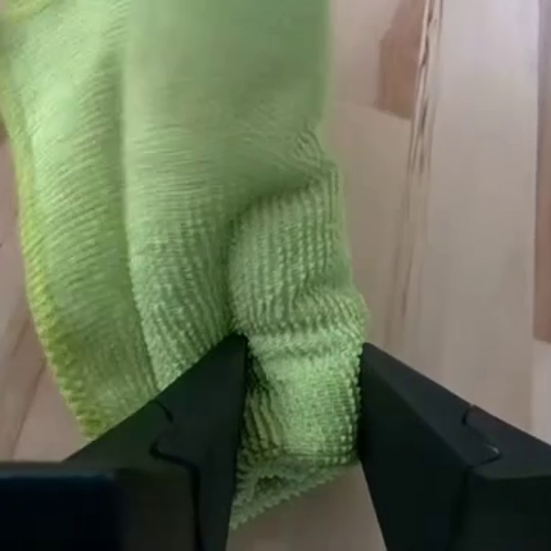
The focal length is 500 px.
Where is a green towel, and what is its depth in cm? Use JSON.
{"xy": [159, 92], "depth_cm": 9.6}
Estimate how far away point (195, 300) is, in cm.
9.3
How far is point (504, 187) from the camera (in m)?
0.114
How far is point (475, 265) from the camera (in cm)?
10.8
